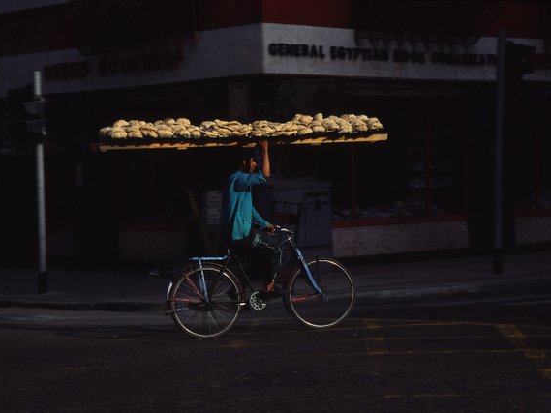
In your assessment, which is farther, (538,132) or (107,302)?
(538,132)

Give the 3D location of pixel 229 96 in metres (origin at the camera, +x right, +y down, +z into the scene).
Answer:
(-0.71, -1.71, 16.46)

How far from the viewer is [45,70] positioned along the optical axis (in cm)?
1932

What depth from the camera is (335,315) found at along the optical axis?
10451mm

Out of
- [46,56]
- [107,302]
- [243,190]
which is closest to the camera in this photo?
[243,190]

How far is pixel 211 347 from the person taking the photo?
30.4 ft

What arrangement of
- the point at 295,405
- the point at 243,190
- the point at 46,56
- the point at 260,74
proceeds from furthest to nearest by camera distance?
the point at 46,56, the point at 260,74, the point at 243,190, the point at 295,405

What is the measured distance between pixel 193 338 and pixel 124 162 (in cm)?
921

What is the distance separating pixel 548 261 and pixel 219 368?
10.1 meters

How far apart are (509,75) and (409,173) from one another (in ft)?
13.0

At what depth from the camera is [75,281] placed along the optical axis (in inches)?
648

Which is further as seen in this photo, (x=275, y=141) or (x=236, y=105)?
(x=236, y=105)

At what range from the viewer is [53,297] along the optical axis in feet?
47.0

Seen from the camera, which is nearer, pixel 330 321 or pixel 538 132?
pixel 330 321

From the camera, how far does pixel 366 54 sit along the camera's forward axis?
17.2 meters

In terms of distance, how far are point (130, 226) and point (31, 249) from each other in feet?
9.67

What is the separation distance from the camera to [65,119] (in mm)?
19202

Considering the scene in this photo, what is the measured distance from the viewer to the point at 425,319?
1067 centimetres

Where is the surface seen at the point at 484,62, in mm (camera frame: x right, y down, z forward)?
(3656, -2522, 18564)

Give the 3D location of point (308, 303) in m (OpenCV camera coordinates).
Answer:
(0.32, 0.94, 10.32)

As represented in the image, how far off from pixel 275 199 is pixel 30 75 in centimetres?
620

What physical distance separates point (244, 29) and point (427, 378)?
971 cm

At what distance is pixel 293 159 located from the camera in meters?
16.8
